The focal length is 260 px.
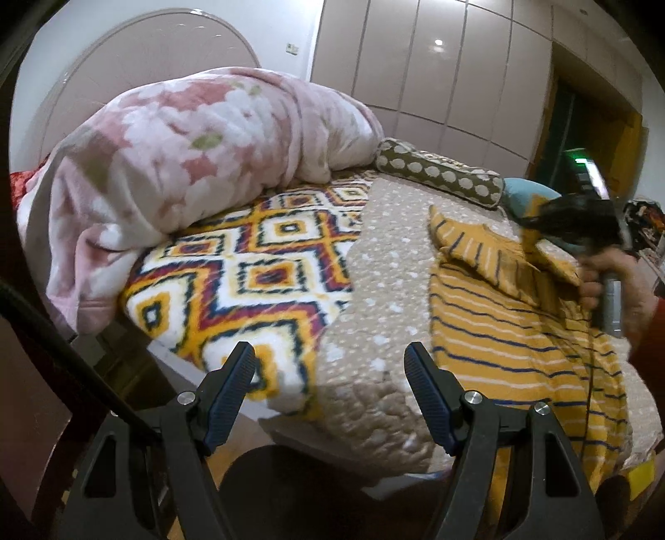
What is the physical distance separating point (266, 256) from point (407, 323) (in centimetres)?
18.5

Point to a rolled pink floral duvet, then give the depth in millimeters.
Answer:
(187, 166), 274 millimeters

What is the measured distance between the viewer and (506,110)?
1.448m

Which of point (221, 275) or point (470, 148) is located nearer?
point (221, 275)

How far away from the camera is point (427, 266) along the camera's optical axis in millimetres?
345

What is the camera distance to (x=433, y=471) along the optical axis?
14.4 cm

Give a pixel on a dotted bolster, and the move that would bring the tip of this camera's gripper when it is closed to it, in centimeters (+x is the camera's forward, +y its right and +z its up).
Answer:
[436,177], offset (52.5, 30.8, 32.7)

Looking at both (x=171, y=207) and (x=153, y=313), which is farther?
(x=171, y=207)

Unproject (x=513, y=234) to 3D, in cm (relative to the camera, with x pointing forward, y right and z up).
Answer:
(54.2, 48.3, 11.5)

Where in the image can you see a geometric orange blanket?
[249, 274]

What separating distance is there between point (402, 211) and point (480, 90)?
81.70 inches

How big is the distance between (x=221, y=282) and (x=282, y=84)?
15.22 inches

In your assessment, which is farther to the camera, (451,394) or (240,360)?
(240,360)

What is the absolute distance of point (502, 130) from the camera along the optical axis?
62.11 inches

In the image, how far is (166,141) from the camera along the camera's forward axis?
0.802ft

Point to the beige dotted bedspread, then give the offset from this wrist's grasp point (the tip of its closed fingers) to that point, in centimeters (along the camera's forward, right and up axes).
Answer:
[387,283], offset (16.9, 6.7, 2.9)

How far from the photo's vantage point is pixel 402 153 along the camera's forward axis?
2.188 feet

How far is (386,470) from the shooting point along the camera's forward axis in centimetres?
15.4

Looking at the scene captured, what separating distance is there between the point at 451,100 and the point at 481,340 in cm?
227.9

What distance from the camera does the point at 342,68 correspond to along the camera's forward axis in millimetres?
1744

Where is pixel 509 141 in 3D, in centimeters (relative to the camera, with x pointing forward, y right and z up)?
(160.6, 158.4, 121.0)
